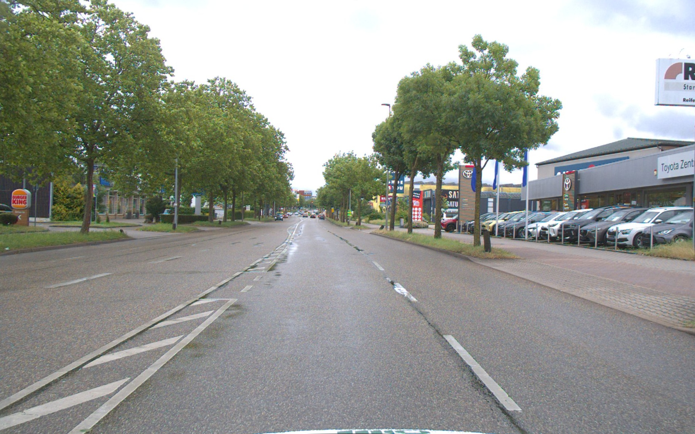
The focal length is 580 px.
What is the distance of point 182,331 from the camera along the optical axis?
747 centimetres

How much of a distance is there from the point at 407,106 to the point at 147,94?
1673 centimetres

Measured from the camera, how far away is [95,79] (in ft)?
98.6

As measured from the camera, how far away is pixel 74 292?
36.1 ft

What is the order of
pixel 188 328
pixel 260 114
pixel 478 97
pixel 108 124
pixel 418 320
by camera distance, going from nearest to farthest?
pixel 188 328
pixel 418 320
pixel 478 97
pixel 108 124
pixel 260 114

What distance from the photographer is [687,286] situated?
459 inches

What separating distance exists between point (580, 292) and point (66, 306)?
365 inches

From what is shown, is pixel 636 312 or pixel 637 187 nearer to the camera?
pixel 636 312

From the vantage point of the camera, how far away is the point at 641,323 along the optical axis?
817 cm

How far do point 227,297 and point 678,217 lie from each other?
1887 centimetres

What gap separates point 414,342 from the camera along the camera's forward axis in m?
7.02

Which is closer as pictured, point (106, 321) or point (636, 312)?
point (106, 321)

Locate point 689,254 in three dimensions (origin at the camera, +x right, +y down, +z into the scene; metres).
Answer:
(10.82, 1.27, 18.81)

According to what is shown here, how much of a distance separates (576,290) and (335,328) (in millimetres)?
6132

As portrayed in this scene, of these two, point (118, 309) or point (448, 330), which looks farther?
point (118, 309)

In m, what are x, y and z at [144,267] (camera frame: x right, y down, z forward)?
(-5.72, 1.42, 15.99)

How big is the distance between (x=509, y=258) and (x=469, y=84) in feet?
18.4

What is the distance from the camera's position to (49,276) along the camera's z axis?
13597 mm

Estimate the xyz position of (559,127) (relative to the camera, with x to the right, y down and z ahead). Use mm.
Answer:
(7568, -2992, 21413)

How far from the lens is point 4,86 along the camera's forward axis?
19.3 m

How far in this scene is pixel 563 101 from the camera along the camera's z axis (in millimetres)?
21542

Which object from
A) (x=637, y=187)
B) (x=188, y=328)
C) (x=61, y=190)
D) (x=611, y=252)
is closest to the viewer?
(x=188, y=328)

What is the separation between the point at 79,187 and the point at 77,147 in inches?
994
